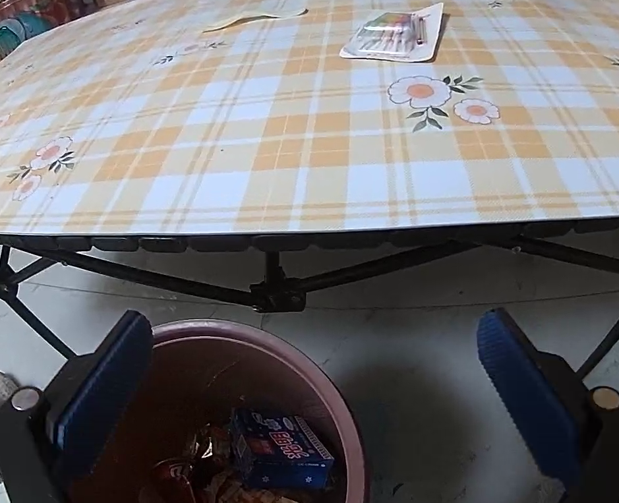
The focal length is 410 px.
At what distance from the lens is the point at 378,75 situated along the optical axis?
0.246 meters

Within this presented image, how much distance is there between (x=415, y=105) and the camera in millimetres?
218

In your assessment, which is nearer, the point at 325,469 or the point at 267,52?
the point at 267,52

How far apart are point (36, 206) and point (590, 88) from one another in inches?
14.70

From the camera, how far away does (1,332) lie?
77.1 centimetres

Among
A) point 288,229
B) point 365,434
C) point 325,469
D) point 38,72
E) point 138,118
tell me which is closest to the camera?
point 288,229

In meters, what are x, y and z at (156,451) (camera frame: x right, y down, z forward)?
(-0.166, 0.224, 0.385)

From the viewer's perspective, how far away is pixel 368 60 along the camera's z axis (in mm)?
261

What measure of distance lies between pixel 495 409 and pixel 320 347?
0.305m

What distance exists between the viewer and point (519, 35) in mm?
266

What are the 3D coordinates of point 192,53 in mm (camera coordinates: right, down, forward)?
(-106, -175, 323)

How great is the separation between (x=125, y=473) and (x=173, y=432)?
0.078 meters

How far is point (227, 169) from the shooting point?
8.07 inches

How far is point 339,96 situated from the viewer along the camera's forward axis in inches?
9.26

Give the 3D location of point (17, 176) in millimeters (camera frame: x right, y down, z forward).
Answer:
(-223, -49, 247)

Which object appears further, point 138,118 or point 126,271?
point 126,271

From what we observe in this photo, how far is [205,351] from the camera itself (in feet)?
1.132

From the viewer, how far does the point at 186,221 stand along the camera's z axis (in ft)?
0.606

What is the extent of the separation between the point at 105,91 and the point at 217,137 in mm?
169

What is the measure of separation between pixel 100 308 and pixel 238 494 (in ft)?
2.023

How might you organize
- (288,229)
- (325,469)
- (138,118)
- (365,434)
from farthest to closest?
(365,434)
(325,469)
(138,118)
(288,229)

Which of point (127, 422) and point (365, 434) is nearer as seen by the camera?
point (127, 422)

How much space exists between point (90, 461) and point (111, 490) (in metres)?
0.340
